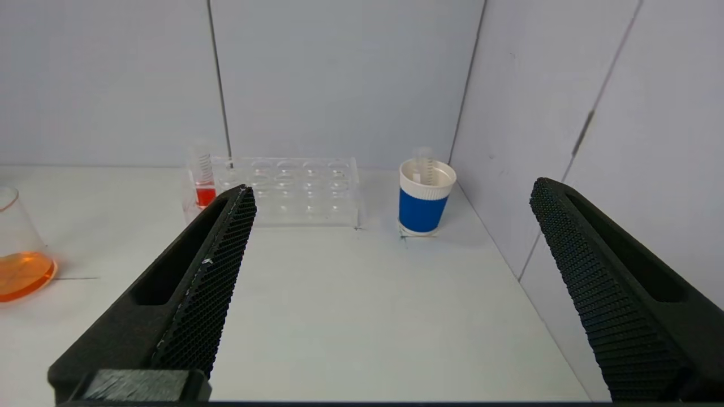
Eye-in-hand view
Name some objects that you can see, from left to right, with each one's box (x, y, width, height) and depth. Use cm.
- clear plastic tube: [188, 141, 28, 67], 45.8 cm
- blue paper cup: [398, 159, 58, 77], 49.1 cm
- clear plastic tube: [412, 147, 22, 38], 52.2 cm

